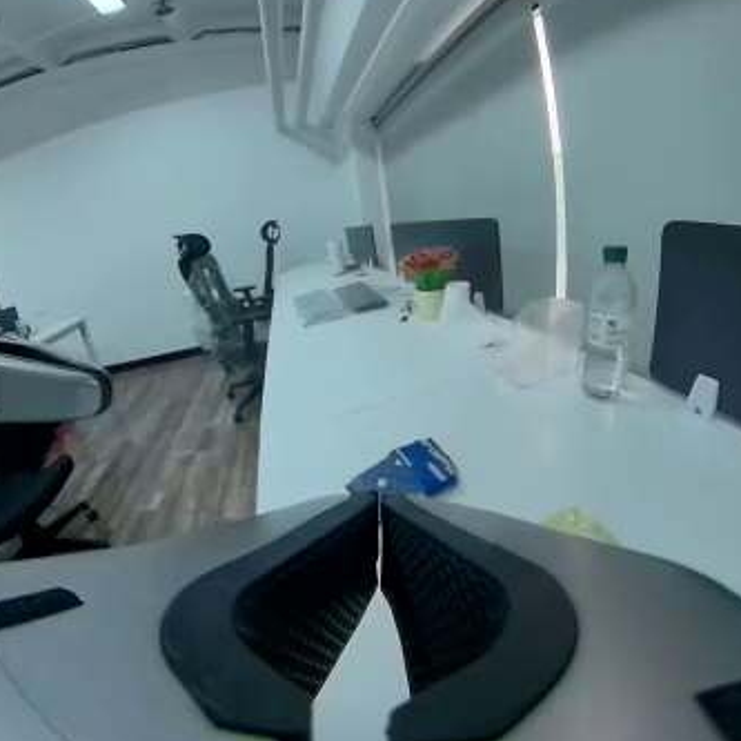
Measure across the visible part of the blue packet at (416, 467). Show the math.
True size ~ 10.7 cm
Endpoints: (362, 472), (455, 465)
Apparent size = sqrt((455 - 362)**2 + (472 - 465)**2) = 93 px
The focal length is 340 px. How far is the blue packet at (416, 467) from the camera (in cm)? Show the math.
Distance from the camera = focal length * true size / apparent size = 340 * 10.7 / 93 = 39.1 cm
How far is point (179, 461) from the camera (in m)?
1.608
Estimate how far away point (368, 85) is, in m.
1.760
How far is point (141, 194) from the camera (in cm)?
263.6
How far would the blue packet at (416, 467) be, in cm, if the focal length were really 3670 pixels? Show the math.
Distance from the camera = focal length * true size / apparent size = 3670 * 10.7 / 93 = 422.2 cm
